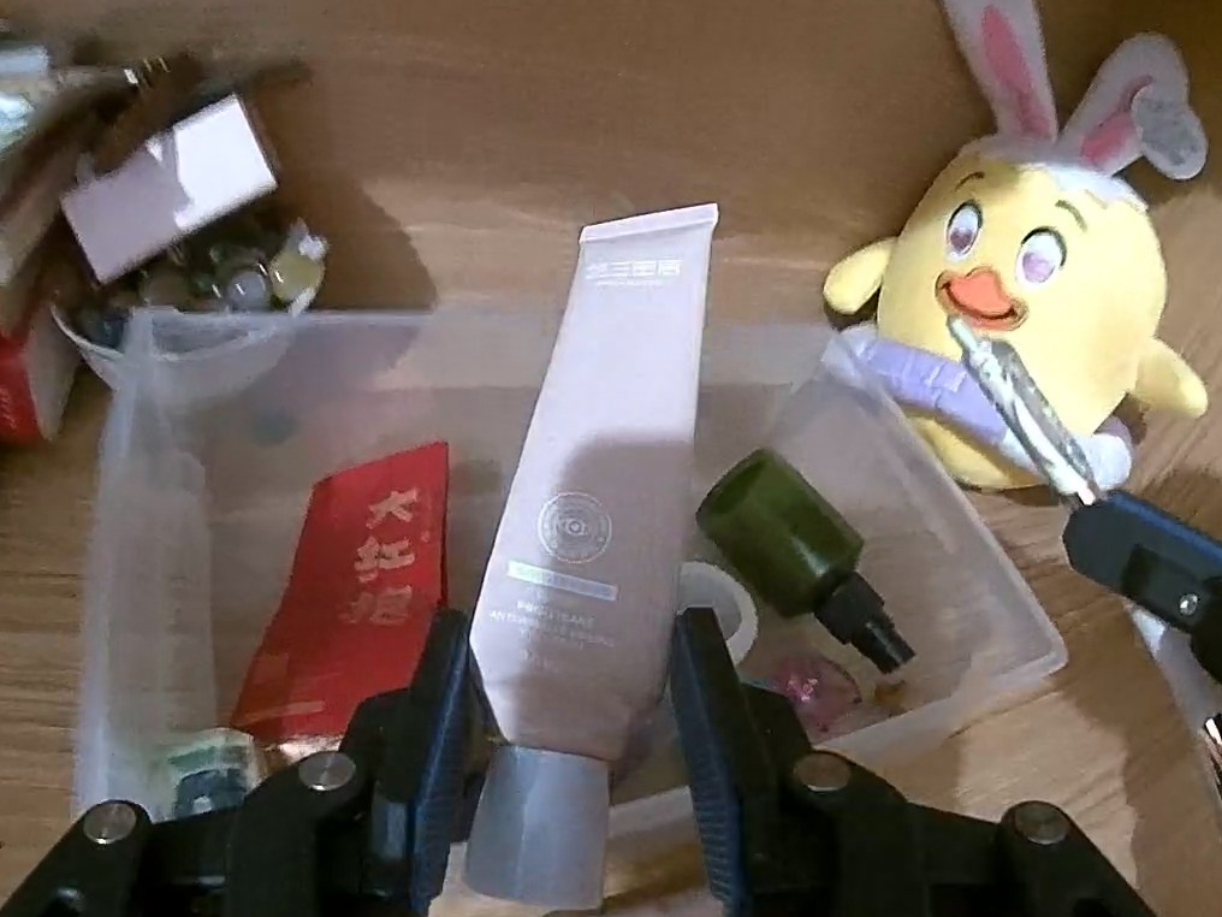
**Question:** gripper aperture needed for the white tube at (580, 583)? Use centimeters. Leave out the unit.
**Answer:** 3.2

